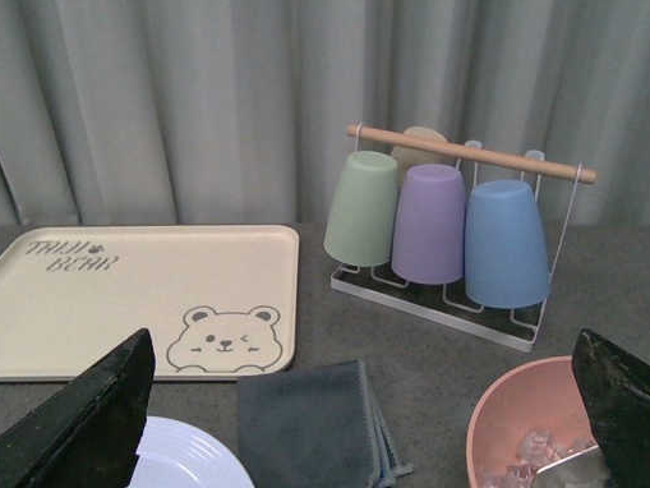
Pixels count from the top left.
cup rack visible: Yes.
